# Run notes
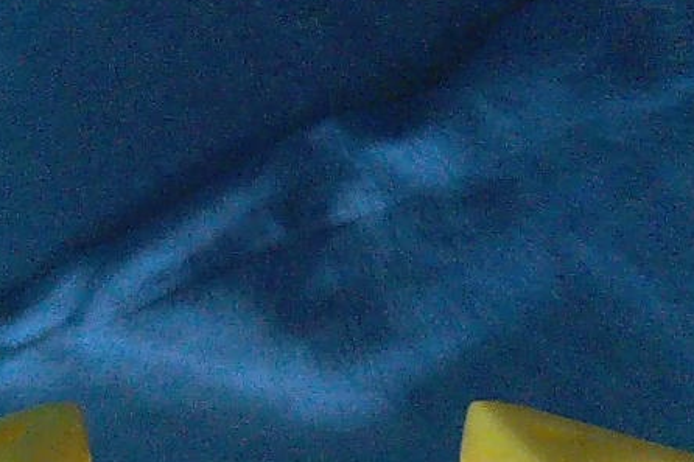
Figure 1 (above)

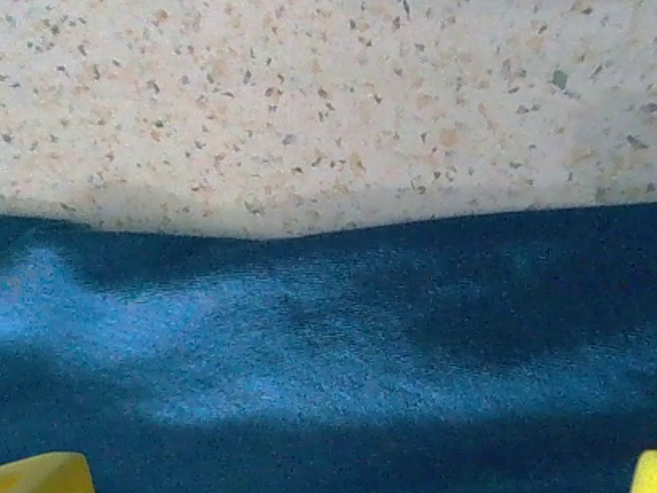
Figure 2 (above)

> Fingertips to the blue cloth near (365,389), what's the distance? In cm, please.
Close to 6.6 cm.
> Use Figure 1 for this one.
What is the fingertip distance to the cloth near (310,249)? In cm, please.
It's 4.0 cm.
